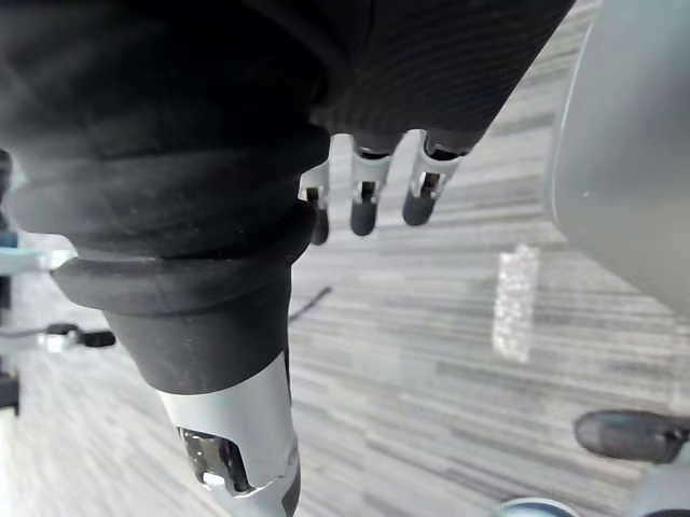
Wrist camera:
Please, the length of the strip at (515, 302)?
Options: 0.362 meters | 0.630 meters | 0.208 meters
0.208 meters
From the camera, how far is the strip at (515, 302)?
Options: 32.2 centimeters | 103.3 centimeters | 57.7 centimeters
57.7 centimeters
